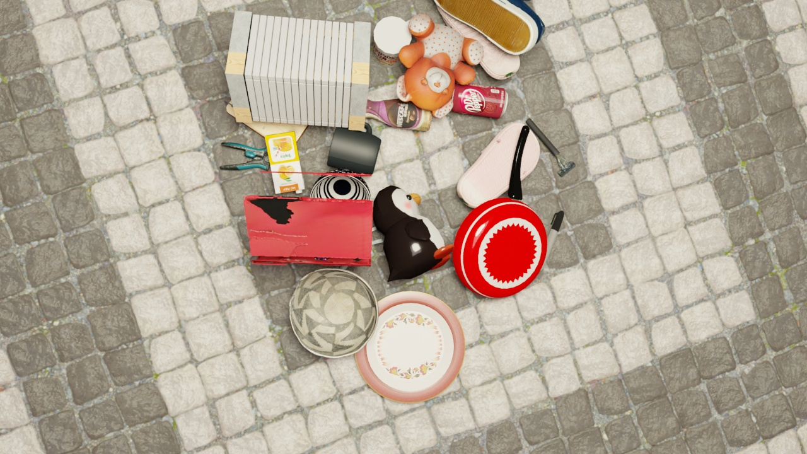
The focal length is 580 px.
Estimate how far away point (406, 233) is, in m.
1.082
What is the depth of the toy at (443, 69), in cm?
113.3
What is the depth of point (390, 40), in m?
1.145
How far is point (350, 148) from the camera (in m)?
1.137
